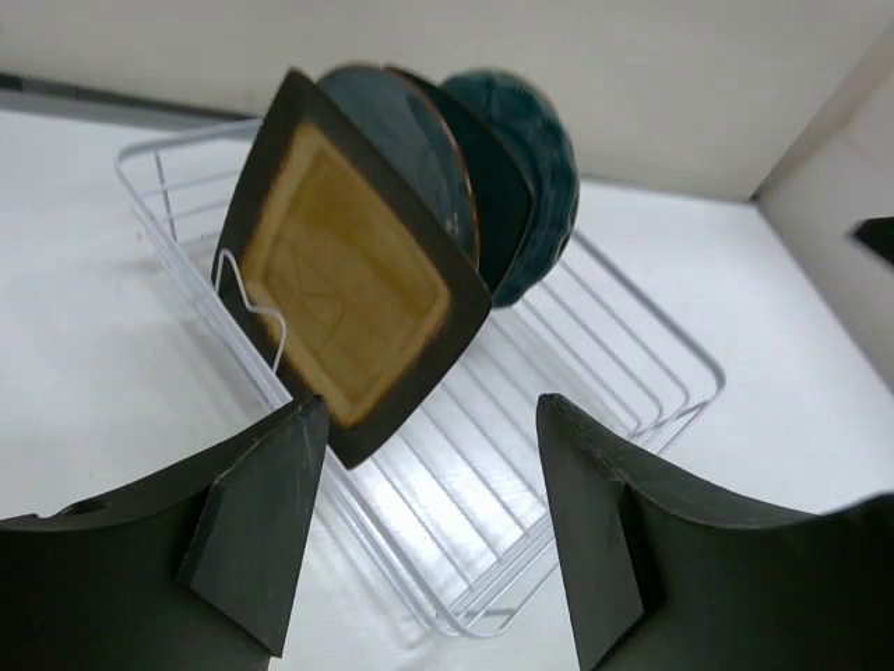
> What's the horizontal offset of the amber square plate at column 349, row 294 from the tool tip in this view? In centimeters, please.
Left by 5.6cm
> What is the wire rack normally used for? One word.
Drying
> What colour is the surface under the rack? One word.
White
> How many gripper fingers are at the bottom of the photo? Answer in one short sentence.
There are two gripper fingers.
> What's the z-distance of the amber square plate at column 349, row 294 from the camera? In centimeters, please.
~33.6cm
